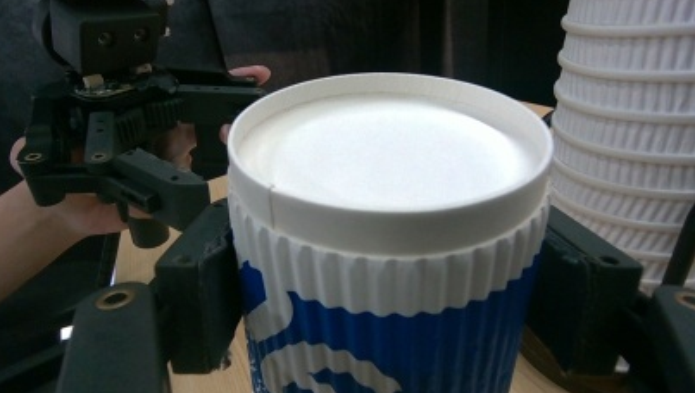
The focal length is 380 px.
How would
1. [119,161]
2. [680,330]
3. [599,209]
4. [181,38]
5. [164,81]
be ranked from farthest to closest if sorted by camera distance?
1. [181,38]
2. [164,81]
3. [599,209]
4. [119,161]
5. [680,330]

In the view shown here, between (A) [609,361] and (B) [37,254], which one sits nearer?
(A) [609,361]

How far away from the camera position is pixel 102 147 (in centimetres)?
14.7

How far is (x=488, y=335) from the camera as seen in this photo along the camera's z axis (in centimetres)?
6.5

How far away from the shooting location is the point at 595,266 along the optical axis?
6.7cm

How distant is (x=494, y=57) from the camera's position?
4.766ft

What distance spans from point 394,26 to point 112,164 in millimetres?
1335

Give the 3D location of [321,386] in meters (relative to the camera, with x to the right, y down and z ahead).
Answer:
(-0.005, 0.035, 0.068)

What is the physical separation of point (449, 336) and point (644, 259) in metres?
0.14

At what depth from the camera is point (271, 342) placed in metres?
0.07

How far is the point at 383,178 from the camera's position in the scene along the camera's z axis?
0.206 ft

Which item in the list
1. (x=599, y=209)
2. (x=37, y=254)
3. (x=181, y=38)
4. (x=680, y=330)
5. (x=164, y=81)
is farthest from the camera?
(x=181, y=38)

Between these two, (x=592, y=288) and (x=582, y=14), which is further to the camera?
(x=582, y=14)

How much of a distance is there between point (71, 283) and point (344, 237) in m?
0.44

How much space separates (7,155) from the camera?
956mm

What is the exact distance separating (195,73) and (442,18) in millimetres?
1367

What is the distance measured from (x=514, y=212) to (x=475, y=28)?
156.2cm

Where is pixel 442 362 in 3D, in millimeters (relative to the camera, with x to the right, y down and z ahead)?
(16, 28, 63)

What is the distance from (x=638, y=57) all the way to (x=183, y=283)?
16.3 centimetres

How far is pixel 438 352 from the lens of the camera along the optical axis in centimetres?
6.2

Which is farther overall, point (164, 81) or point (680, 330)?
point (164, 81)

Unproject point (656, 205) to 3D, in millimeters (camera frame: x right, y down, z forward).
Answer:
(120, 4, 146)

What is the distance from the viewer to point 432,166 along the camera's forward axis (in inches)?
2.59
